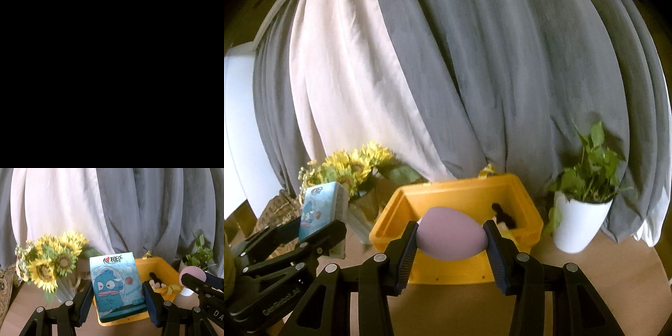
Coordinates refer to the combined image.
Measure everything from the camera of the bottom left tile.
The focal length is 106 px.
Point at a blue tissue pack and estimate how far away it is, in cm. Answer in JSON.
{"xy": [116, 287], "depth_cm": 9.9}
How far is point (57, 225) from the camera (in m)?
0.361
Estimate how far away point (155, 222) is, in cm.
41.3
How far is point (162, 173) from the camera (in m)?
0.308
